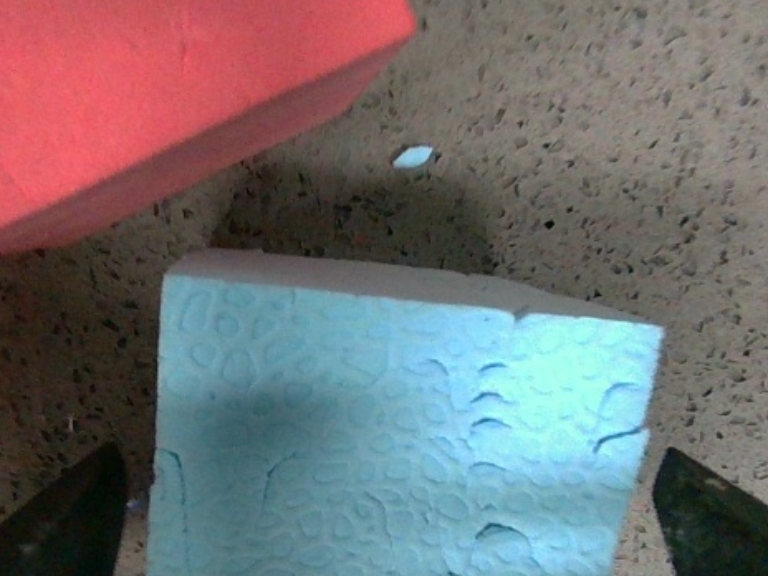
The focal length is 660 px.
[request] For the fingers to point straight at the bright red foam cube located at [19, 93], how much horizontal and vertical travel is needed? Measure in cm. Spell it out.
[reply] four centimetres left / six centimetres up
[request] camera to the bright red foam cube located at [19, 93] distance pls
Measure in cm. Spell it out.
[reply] six centimetres
